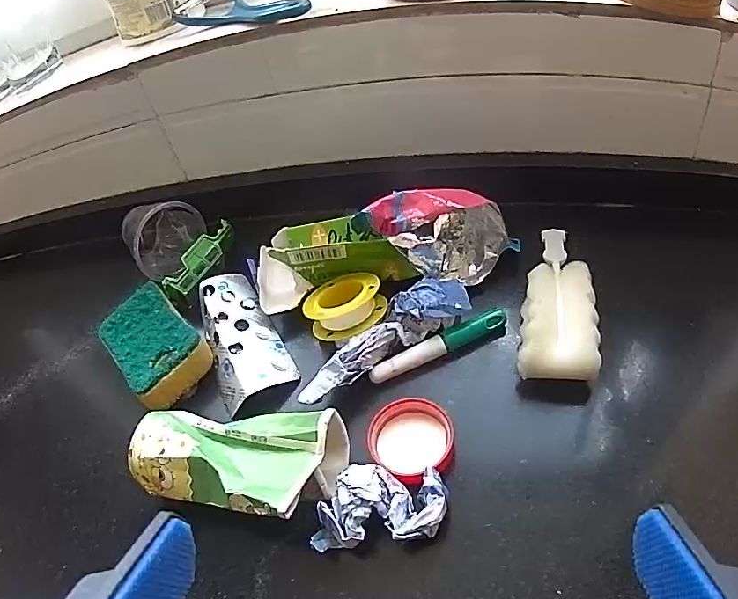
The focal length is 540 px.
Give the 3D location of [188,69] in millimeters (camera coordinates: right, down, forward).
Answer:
(-144, -184, 386)

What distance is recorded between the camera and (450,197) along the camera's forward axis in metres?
0.373

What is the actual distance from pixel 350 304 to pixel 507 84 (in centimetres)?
19.8

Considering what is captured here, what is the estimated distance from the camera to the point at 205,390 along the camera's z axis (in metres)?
0.377

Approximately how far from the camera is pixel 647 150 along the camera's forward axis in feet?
1.272

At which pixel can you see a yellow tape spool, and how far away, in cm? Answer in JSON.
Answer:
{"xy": [343, 303], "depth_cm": 39.0}

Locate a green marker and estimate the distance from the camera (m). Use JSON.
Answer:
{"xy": [439, 346], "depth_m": 0.349}

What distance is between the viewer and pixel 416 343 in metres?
0.355

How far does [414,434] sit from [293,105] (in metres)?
0.268

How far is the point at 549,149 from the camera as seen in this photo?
16.06 inches

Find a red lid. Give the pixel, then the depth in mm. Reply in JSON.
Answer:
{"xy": [410, 440], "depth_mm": 316}

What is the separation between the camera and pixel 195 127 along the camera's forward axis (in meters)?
0.431

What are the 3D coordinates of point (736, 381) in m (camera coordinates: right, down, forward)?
(0.248, 0.049, 0.302)

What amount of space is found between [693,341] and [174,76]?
438 mm

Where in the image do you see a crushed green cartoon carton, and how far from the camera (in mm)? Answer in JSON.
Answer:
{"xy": [227, 463], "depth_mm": 289}

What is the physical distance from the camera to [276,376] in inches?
14.16

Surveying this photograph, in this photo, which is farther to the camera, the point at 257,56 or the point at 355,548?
the point at 257,56

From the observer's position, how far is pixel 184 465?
0.960 ft

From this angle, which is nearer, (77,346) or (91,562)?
(91,562)

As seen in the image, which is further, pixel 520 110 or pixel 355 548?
pixel 520 110

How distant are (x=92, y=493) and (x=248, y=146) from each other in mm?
304
